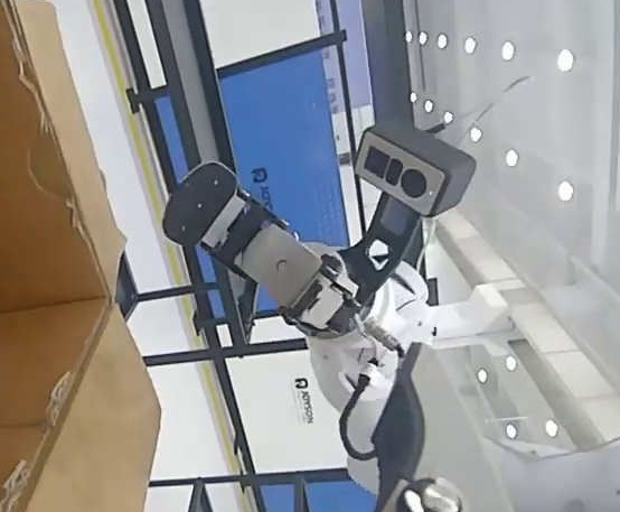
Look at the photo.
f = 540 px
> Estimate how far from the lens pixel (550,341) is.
around 5.43 m
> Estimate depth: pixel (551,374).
around 5.23 m
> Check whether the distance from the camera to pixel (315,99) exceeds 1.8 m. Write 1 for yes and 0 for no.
1
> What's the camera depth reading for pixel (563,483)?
around 0.59 m
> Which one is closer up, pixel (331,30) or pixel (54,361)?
pixel (54,361)
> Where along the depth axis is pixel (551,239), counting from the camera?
around 5.87 m
